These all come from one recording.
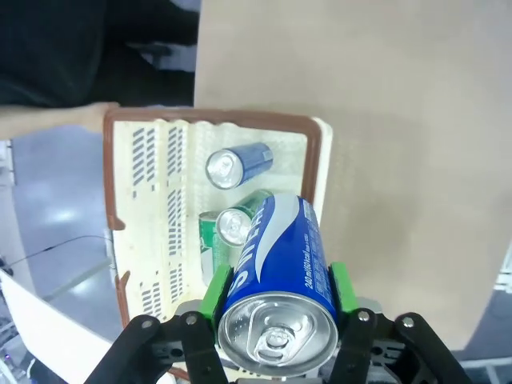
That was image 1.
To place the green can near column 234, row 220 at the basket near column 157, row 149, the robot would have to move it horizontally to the left in the image.
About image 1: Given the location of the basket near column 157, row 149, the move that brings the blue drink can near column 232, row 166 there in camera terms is 12 centimeters to the left, 3 centimeters up and 7 centimeters forward.
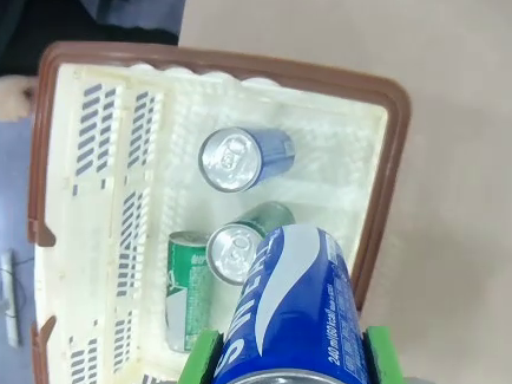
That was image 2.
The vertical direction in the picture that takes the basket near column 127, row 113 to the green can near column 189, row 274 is down.
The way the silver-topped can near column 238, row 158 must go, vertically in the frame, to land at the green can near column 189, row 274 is down.
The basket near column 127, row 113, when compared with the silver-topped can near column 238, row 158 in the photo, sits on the left.
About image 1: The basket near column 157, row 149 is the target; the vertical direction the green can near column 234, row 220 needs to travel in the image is up.
